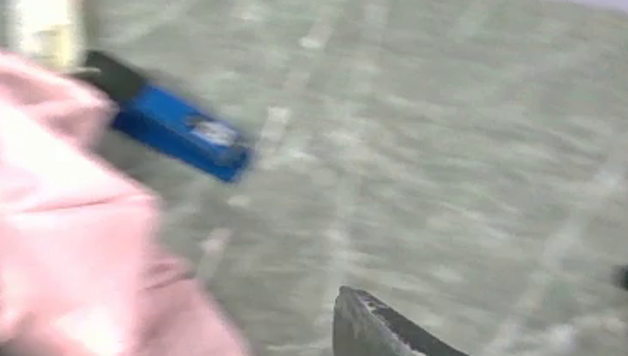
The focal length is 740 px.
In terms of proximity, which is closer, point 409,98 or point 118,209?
point 118,209

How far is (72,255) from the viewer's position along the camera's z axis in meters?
0.419

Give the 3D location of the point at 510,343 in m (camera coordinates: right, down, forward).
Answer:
(0.121, 0.104, 0.487)

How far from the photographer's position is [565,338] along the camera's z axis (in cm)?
48.7

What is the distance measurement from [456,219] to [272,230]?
126 millimetres

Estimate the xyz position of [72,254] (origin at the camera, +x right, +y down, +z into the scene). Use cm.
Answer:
(-14.1, 4.4, 41.9)

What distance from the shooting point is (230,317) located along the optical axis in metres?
0.506

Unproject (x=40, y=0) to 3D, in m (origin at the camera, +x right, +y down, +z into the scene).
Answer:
(-0.241, -0.157, 0.631)

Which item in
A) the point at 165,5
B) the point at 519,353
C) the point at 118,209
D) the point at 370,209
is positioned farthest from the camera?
the point at 165,5

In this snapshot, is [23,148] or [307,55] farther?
[307,55]

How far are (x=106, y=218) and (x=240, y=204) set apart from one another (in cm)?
13.6

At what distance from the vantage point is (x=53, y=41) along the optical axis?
0.603m

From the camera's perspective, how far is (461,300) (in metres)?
0.503

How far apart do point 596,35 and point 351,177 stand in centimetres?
21.7

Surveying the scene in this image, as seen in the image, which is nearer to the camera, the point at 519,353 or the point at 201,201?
the point at 519,353

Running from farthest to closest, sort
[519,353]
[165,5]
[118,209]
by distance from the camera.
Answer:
[165,5] → [519,353] → [118,209]

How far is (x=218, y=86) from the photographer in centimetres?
61.3

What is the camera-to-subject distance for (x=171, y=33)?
64.6 centimetres

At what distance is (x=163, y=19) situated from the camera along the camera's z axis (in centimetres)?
65.7

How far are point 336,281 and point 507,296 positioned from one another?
109 millimetres

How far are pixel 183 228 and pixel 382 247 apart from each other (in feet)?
0.472

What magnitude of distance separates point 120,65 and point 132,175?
0.085 metres

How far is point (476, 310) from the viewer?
0.499m
